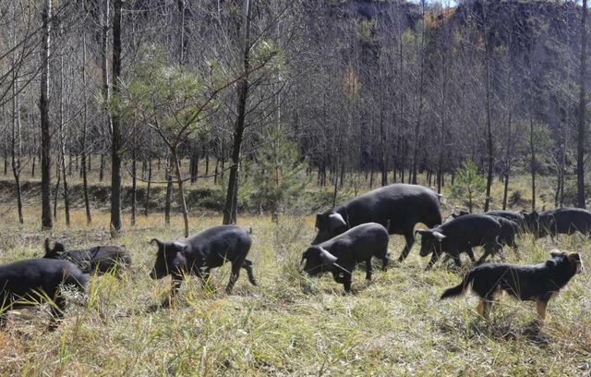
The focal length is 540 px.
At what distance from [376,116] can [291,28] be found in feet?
85.5

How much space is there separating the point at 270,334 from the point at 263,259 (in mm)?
3887

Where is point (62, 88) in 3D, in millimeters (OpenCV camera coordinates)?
(-8675, -3728, 19938)

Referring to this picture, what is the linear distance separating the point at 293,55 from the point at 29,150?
2205 cm

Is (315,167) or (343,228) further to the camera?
(315,167)

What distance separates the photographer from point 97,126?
24.0 meters

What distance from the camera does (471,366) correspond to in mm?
4168

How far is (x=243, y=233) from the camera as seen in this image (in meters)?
6.98

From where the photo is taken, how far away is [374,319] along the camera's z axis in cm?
525

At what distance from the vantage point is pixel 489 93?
1057 inches

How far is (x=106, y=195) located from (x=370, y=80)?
66.2ft

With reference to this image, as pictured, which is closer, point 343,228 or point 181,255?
point 181,255

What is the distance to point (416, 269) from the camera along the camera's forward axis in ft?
25.9

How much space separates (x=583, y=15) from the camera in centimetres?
1480

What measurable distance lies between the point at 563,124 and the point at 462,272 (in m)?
32.9

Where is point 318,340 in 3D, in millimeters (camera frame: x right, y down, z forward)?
(189, 1270, 4480)

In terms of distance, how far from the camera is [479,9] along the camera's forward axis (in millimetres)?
37156

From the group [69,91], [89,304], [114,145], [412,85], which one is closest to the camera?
[89,304]

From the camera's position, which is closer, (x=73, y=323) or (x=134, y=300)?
(x=73, y=323)

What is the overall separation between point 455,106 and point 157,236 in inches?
1086

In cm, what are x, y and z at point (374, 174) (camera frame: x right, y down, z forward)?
(693, -126, 4703)

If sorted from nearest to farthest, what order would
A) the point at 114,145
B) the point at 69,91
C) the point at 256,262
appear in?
the point at 256,262 → the point at 114,145 → the point at 69,91

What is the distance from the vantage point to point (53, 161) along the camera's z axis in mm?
26203
